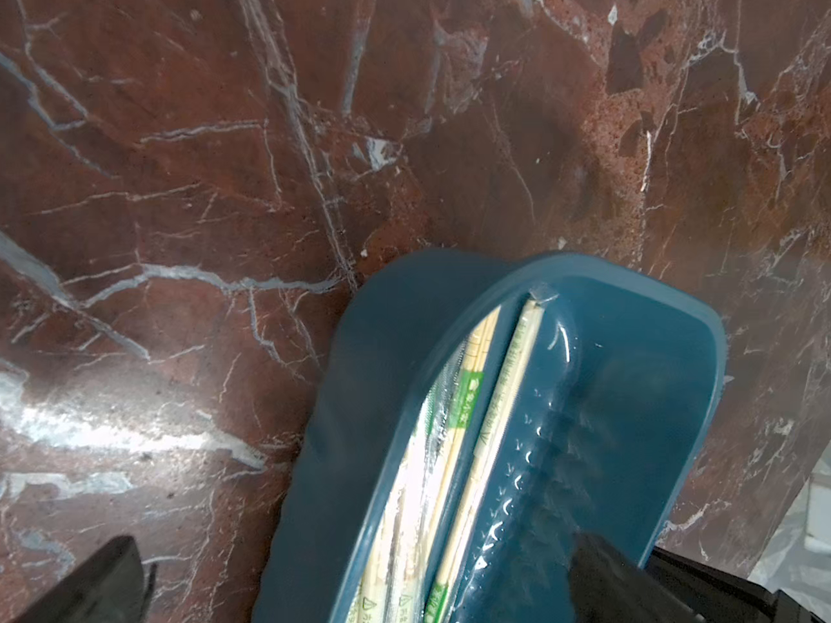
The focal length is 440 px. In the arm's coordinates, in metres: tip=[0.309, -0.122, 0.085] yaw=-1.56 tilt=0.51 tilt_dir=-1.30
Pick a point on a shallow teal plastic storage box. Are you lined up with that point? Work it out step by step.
Shallow teal plastic storage box: at (634, 392)
Where the gripper would land: (255, 397)
Gap right in the picture ≈ 0.171 m
Gap up in the picture ≈ -0.025 m
Picture right, in the arm's axes = (cos(yaw), sin(yaw)) = (cos(-1.56), sin(-1.56)) = (0.011, -1.000)
Picture up, in the arm's axes = (-sin(yaw), cos(yaw)) = (1.000, 0.011)
Move = gap right * picture right + gap up * picture up = 0.171 * (0.011, -1.000) + (-0.025) * (1.000, 0.011) = (-0.023, -0.171) m
Target = tip + move = (0.309, -0.122) + (-0.023, -0.171) = (0.286, -0.293) m
Distance to move = sqrt((-0.023)^2 + (-0.171)^2) = 0.173 m
Lined up (within 0.02 m)? 0.173 >= 0.02, so no
